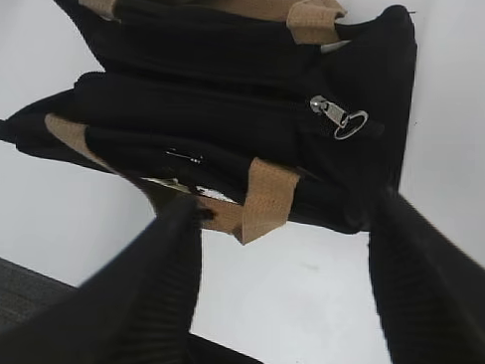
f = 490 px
1. Are my fingertips within 35 centimetres of the bag at pixel (229, 124)?
Yep.
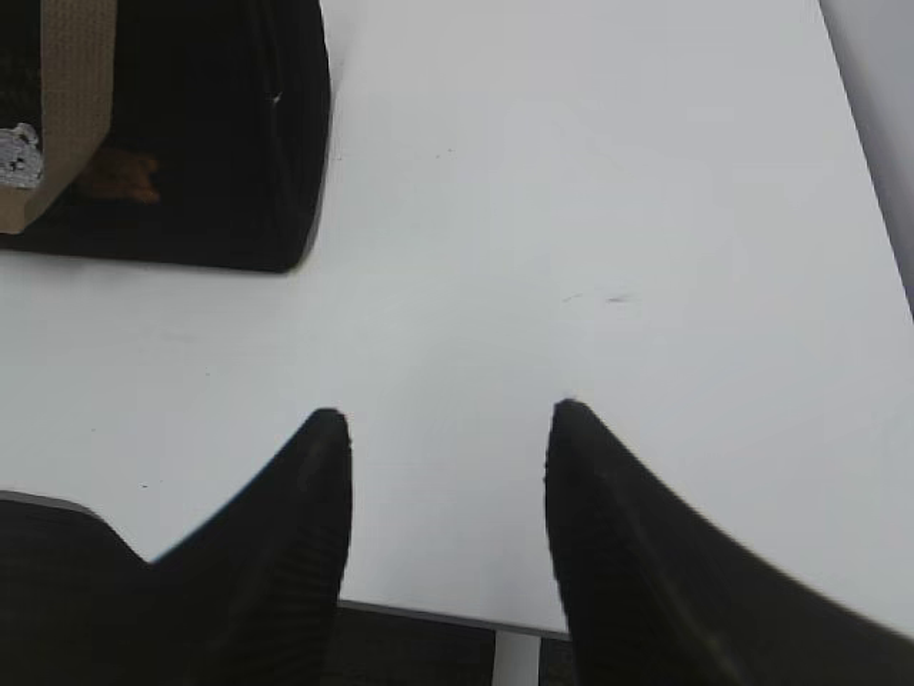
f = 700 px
2. Are my fingertips within 20 centimetres of the black bag at pixel (216, 129)?
Nope.
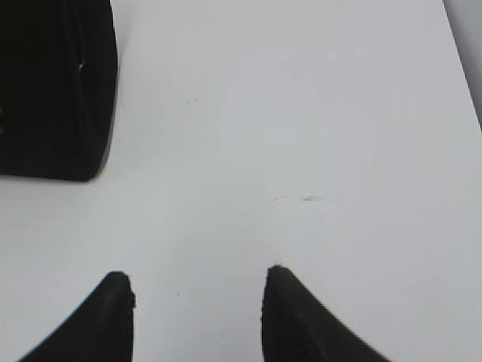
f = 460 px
3. Are my fingertips within 10 centimetres of the bag at pixel (33, 85)?
Nope.
